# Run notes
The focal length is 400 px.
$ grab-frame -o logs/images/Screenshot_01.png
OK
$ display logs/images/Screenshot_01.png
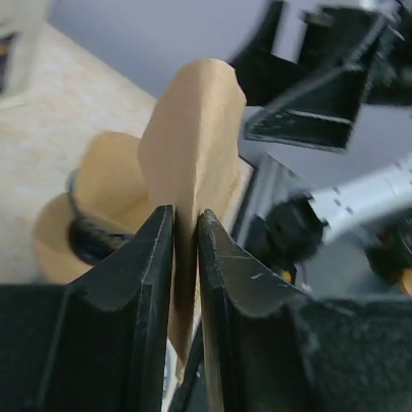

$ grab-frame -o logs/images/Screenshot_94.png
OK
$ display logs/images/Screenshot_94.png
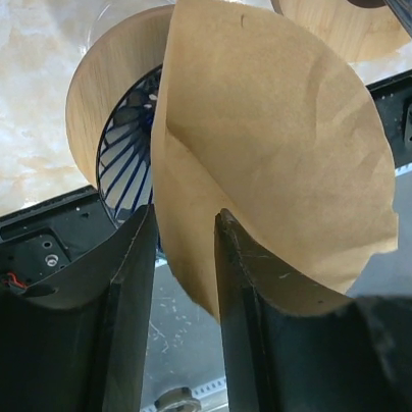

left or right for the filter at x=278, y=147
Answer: Right, no doubt.
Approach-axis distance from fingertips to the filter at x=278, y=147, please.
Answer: Still 1.2 in.
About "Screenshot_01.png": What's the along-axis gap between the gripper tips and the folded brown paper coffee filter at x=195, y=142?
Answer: Estimated 0.7 in.
